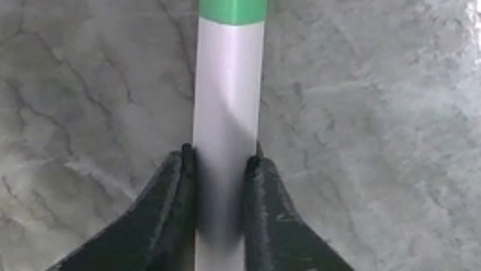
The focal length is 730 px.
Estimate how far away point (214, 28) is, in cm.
13.8
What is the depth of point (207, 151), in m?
0.14
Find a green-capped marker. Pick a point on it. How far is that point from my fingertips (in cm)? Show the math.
Where the fingertips would meet: pixel (226, 170), depth ≈ 14.9 cm
Green-capped marker: pixel (233, 6), depth ≈ 13.5 cm
Forward = object depth - fingertip depth = 13.5 - 14.9 = -1.4 cm
Right of the fingertips ≈ 0.2 cm
Down from the fingertips ≈ -3.2 cm
Total distance = √(forward² + right² + down²) = √((-1.4)² + 0.2² + (-3.2)²) = 3.5 cm
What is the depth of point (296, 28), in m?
0.15
